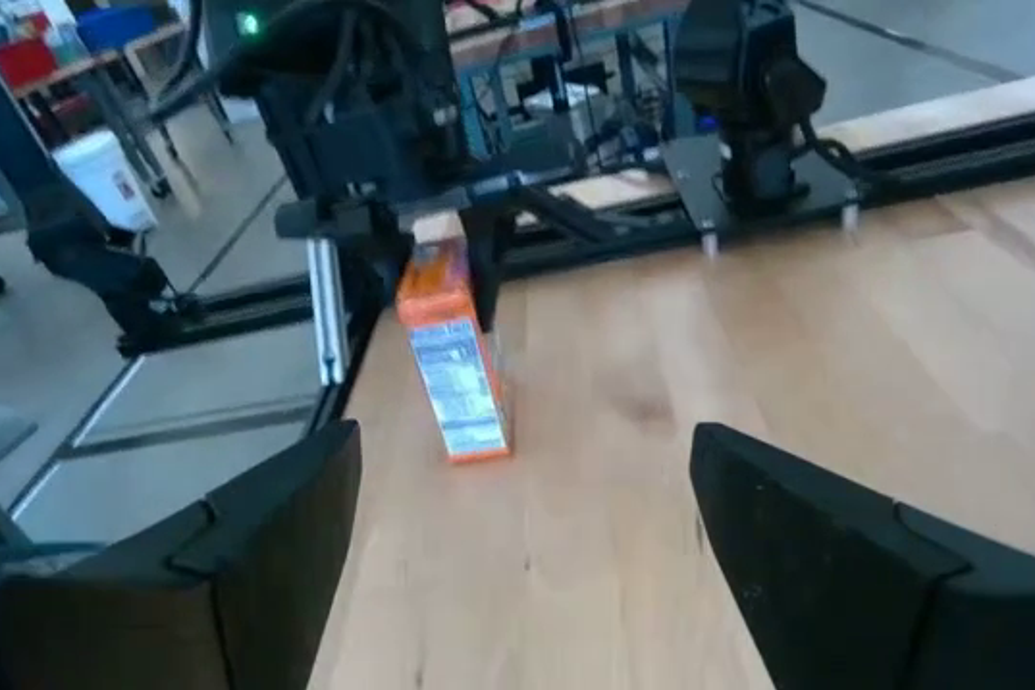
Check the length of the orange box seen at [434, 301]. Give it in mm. 132 millimeters.
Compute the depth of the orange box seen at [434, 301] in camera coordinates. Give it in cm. 32 centimeters.
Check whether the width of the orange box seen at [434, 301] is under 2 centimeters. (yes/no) No.
